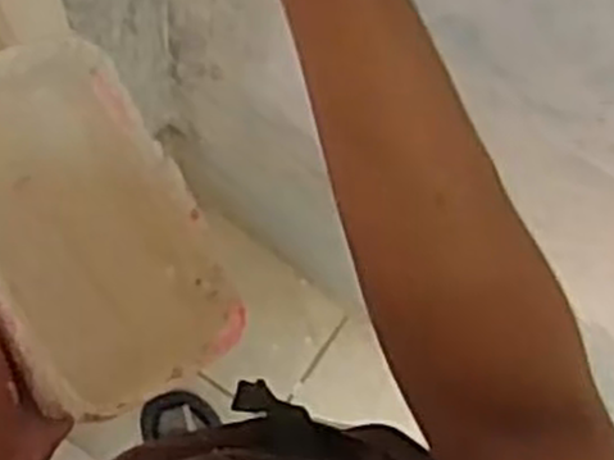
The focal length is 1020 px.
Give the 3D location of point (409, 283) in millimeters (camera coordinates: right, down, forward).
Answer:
(41, 22, 412)

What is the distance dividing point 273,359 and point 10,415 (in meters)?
1.077

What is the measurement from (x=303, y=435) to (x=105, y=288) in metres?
0.150

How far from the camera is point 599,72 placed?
0.592 m

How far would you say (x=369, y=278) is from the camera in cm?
42.8

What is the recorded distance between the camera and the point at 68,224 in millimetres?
557

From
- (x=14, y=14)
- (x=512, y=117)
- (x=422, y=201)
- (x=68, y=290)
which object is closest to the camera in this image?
(x=422, y=201)

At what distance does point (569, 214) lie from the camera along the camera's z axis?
0.805m

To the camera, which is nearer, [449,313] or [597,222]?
[449,313]

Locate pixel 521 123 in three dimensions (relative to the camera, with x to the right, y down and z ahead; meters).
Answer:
(0.151, -0.075, 0.731)

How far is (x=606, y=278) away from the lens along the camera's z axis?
2.863 ft

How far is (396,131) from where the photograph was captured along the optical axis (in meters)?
0.399

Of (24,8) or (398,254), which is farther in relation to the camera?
(24,8)

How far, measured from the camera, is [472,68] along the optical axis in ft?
2.256

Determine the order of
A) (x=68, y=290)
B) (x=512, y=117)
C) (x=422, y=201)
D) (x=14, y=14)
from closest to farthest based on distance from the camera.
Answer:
(x=422, y=201), (x=68, y=290), (x=14, y=14), (x=512, y=117)

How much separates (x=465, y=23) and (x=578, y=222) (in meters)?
0.234

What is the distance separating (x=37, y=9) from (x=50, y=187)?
0.136m

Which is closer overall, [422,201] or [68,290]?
[422,201]

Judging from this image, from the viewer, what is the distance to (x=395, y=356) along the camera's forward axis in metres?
0.434

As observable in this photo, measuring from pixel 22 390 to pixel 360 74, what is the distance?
250mm

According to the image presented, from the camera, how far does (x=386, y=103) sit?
0.396m

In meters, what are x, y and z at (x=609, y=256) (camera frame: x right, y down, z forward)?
(0.243, 0.022, 0.833)

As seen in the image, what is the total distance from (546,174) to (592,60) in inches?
7.37
